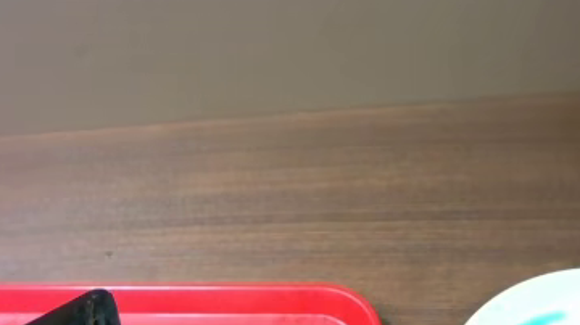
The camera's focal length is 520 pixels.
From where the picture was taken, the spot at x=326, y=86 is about 63 cm away.
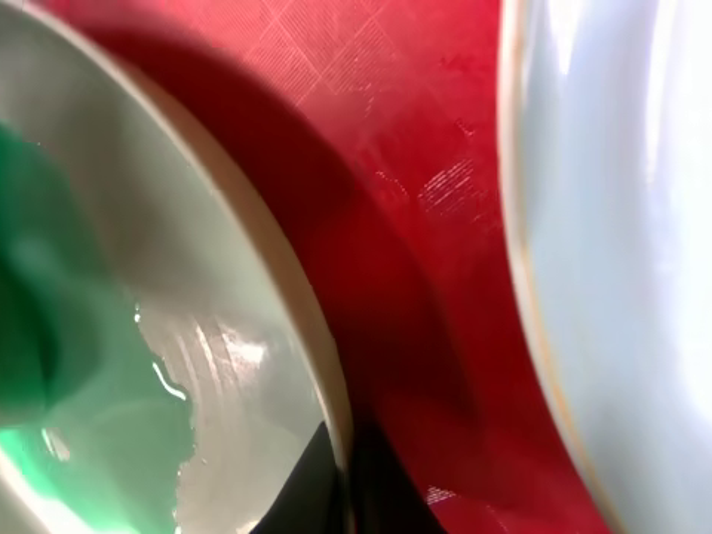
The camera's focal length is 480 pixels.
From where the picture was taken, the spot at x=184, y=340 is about 11 cm away.
